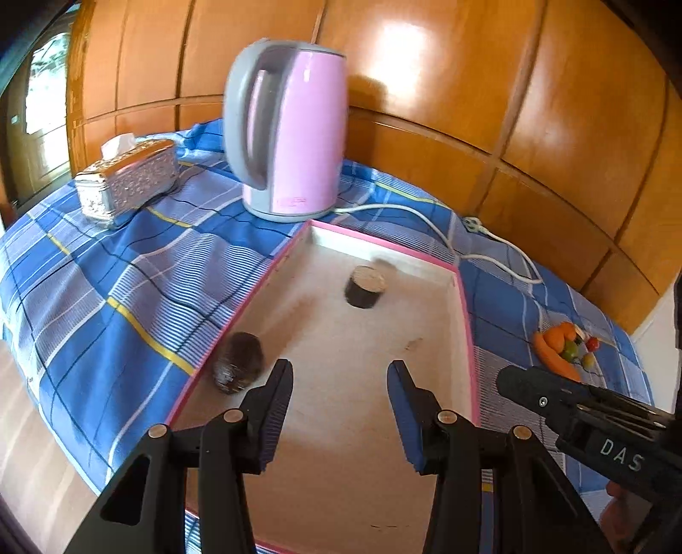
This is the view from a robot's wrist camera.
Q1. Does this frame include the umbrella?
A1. No.

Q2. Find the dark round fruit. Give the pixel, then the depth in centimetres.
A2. column 237, row 361, 14.8 cm

